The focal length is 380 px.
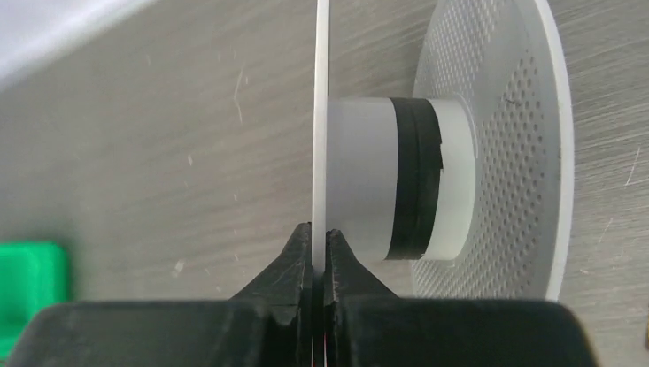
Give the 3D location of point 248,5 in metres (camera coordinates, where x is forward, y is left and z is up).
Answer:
(0.416, 0.082, 0.192)

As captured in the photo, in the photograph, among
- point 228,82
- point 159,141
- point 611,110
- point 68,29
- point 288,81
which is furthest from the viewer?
point 68,29

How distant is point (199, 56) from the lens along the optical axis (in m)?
0.441

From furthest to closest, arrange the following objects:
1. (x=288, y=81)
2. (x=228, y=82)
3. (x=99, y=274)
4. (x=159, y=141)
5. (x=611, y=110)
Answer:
(x=99, y=274) > (x=159, y=141) > (x=228, y=82) > (x=288, y=81) > (x=611, y=110)

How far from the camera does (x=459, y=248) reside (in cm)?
17.5

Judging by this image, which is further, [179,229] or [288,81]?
[179,229]

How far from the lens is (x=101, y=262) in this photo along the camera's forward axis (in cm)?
49.4

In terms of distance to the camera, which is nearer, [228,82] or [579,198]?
[579,198]

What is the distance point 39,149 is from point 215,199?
1.113 feet

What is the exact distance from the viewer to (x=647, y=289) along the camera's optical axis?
25.8 cm

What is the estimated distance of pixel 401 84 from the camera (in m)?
0.340

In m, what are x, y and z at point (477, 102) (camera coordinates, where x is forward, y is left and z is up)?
(0.164, -0.066, 0.035)

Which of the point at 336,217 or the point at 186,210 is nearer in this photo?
the point at 336,217

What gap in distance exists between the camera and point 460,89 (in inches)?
7.10

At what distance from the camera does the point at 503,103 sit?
0.465ft

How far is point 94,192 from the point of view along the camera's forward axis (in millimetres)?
507

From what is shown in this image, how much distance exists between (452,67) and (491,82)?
1.67 inches

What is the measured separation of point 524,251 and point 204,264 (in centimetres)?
36.5

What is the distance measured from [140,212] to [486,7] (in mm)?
441

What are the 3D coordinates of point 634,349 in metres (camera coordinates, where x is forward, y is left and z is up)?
(0.259, -0.216, -0.116)

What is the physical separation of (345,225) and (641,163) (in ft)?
0.775

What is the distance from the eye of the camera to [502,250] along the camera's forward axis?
139 millimetres

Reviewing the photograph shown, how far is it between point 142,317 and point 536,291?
0.375 ft
